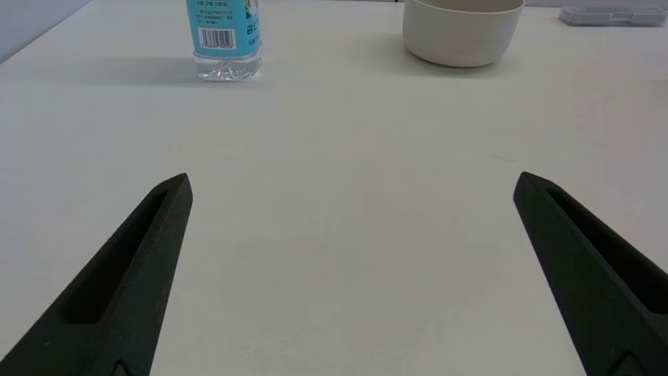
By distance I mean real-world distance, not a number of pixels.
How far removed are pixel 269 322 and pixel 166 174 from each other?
139 millimetres

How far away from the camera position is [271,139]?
0.321m

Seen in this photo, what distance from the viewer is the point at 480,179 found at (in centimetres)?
29.1

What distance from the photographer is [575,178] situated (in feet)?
0.967

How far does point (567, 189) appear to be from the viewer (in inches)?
11.20

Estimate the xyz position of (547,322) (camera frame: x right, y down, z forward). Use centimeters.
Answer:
(10.2, 6.4, 20.3)

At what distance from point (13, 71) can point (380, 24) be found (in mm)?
391

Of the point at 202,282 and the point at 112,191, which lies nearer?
the point at 202,282

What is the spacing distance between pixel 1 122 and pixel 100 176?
124 mm

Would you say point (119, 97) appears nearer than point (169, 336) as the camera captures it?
No

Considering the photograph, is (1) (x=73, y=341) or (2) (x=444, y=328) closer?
(1) (x=73, y=341)

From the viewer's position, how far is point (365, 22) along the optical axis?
53.1 centimetres

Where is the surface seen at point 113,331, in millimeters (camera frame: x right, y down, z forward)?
(-37, 24, 70)

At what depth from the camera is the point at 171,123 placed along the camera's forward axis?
0.336 m

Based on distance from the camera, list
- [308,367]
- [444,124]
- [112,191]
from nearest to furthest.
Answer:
[308,367] → [112,191] → [444,124]

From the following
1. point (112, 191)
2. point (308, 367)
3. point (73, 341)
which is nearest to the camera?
point (73, 341)

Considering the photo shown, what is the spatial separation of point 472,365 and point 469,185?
0.131m

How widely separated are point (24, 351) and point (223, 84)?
13.81 inches

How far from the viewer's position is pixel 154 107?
35.4cm

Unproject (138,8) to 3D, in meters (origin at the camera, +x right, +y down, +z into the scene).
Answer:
(-0.252, -0.229, 0.553)

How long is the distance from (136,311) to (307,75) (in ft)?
1.166

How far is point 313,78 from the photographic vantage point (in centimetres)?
40.3

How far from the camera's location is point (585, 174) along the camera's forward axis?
29.8 cm
